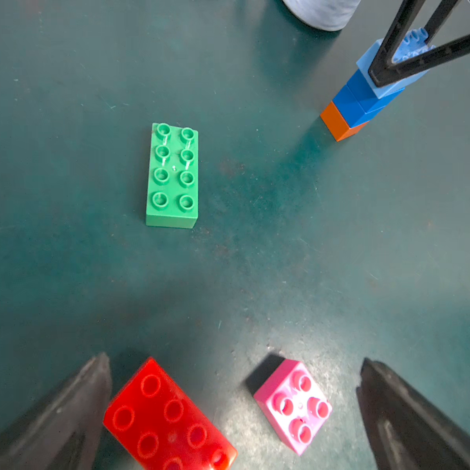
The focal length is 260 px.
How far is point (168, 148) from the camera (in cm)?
17.1
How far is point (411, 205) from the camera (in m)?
0.256
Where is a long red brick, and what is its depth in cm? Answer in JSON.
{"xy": [167, 423], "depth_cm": 12.5}
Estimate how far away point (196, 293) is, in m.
0.167
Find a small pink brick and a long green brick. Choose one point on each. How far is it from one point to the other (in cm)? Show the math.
Small pink brick: pixel (294, 403), depth ≈ 14.3 cm
Long green brick: pixel (172, 176), depth ≈ 16.9 cm
Offset across the image ≈ 14.0 cm
Depth offset = 16.9 - 14.3 = 2.6 cm
Total distance = √(offset across the image² + depth offset²) = √(14.0² + 2.6²) = 14.2 cm
